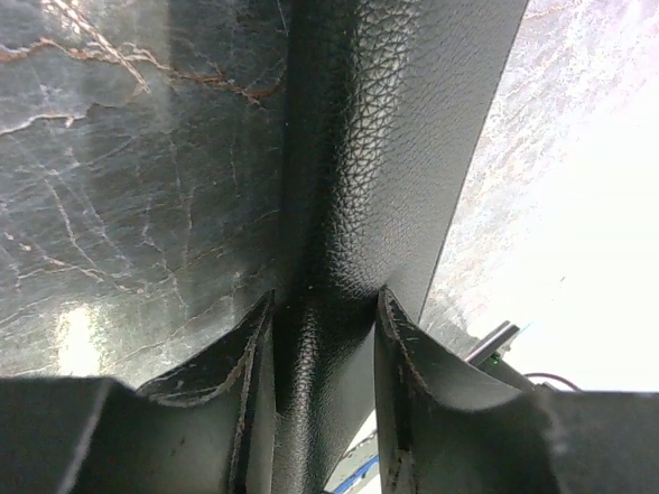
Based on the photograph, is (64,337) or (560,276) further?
(560,276)

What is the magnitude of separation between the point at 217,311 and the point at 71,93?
0.084 m

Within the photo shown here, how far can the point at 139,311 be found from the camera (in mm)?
125

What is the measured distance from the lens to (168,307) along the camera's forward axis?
0.132 m

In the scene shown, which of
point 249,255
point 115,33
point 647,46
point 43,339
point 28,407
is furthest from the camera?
point 647,46

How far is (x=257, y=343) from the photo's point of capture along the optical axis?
0.321 ft

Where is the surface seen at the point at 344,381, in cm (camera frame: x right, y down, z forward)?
(0.5, 4.7, 15.4)

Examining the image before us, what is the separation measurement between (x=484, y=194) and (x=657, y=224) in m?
0.536

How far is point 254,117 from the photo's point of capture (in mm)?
116

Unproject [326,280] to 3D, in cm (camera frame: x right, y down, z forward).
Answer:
(-0.1, 0.9, 12.1)

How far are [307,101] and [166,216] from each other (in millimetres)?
47

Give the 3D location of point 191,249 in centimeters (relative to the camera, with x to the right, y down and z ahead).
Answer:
(-4.0, 0.1, 12.6)

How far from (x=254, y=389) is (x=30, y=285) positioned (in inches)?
2.48

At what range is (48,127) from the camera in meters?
0.084

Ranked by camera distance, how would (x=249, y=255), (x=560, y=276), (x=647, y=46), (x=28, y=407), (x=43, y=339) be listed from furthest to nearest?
1. (x=560, y=276)
2. (x=647, y=46)
3. (x=249, y=255)
4. (x=43, y=339)
5. (x=28, y=407)

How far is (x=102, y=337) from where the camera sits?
120 mm

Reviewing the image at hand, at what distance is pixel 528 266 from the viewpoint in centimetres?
47.3

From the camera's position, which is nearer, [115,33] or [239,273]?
[115,33]

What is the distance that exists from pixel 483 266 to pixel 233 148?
27.6 centimetres

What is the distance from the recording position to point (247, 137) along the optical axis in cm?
11.8

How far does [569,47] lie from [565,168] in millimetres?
152

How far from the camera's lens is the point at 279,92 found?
0.117m

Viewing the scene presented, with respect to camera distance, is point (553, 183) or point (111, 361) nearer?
point (111, 361)
